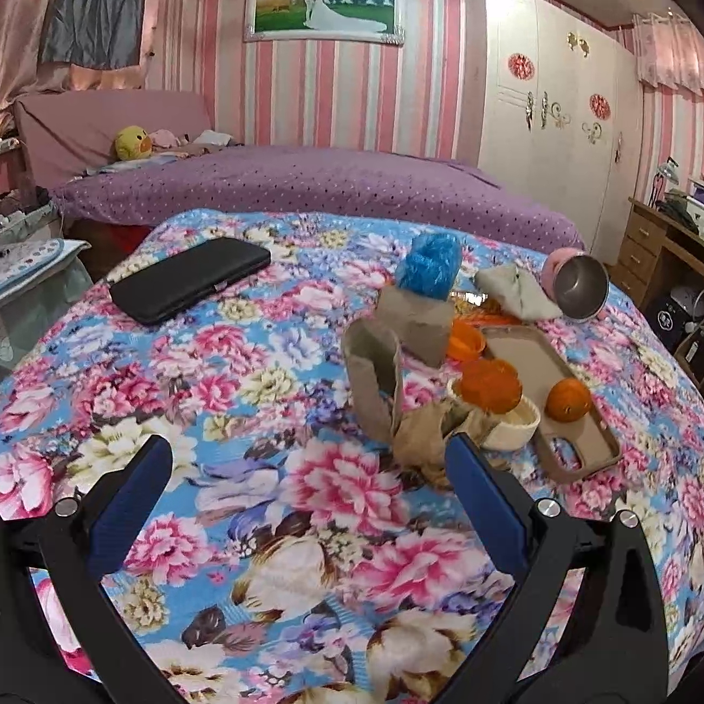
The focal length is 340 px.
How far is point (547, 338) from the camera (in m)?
0.24
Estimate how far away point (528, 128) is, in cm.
158.0
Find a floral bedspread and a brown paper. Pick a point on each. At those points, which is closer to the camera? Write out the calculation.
Floral bedspread: at (293, 565), depth ≈ 11.1 cm
Brown paper: at (422, 321), depth ≈ 21.5 cm
Comparison: 11.1 < 21.5
Closer: floral bedspread
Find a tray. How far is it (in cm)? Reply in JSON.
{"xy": [521, 345], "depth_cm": 23.9}
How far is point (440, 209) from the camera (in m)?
0.88
